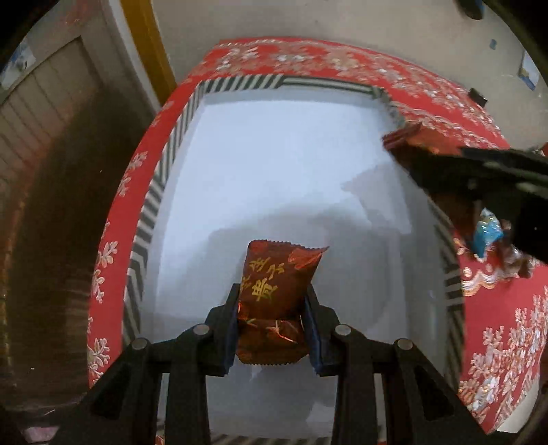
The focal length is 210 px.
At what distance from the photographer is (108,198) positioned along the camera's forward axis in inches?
14.05

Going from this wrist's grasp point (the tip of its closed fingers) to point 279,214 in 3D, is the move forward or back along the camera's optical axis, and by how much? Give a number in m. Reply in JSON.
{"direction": "forward", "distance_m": 0.029}

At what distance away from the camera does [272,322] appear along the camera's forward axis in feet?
0.301

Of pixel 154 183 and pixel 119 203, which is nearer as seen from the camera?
pixel 154 183

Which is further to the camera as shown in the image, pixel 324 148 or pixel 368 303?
pixel 324 148

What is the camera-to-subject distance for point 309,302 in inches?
3.77

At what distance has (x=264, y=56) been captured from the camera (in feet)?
0.941

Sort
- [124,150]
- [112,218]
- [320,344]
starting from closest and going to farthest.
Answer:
[320,344], [112,218], [124,150]

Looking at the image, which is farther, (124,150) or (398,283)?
(124,150)

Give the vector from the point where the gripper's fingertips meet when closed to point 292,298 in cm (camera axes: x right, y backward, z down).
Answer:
(1.1, 3.4, -0.5)

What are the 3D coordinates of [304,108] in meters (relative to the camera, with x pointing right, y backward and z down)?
(0.039, -0.209, -0.147)

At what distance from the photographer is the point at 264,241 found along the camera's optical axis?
0.407 ft

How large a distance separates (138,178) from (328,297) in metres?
0.209

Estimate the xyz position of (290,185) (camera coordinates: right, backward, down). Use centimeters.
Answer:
(1.6, -16.9, -4.1)

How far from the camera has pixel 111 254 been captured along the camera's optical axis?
15.2 cm

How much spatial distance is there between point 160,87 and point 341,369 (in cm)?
68.3

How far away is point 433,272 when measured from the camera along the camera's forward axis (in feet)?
0.432

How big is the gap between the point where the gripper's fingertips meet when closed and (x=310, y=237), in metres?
0.049

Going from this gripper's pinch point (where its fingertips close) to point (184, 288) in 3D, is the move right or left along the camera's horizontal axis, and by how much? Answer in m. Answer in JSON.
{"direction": "left", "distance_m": 0.062}

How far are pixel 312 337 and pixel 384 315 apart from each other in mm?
83

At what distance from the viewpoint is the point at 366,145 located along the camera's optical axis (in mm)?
187

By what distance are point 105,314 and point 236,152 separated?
193mm

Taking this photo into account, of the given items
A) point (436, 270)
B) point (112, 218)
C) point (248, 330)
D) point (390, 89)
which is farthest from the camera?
point (390, 89)

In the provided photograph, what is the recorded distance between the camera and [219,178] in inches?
6.84

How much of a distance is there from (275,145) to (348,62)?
310 mm

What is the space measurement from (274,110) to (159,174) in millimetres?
146

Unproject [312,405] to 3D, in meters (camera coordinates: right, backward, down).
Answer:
(0.029, -0.107, 0.116)
